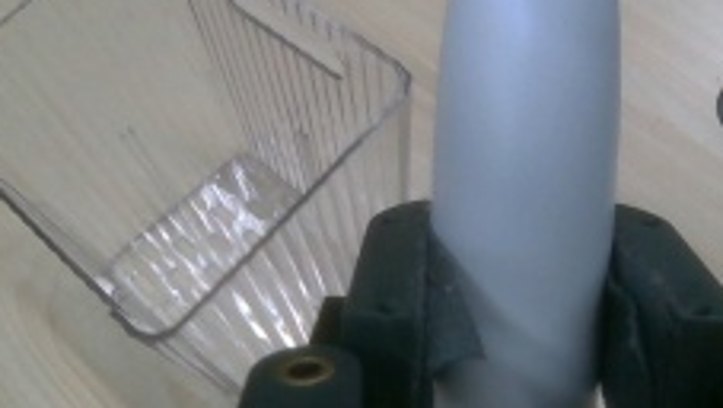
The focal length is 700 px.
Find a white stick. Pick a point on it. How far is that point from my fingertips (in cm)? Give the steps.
Where the fingertips would meet: at (502, 250), depth ≈ 11.2 cm
White stick: at (527, 119), depth ≈ 8.2 cm
Forward = object depth - fingertip depth = 8.2 - 11.2 = -3.0 cm
Right of the fingertips ≈ 0.1 cm
Down from the fingertips ≈ -1.7 cm
Straight-line distance = √(forward² + right² + down²) = √((-3.0)² + 0.1² + (-1.7)²) = 3.4 cm
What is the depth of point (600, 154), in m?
0.09
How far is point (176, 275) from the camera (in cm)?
27.3
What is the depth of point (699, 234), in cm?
28.2
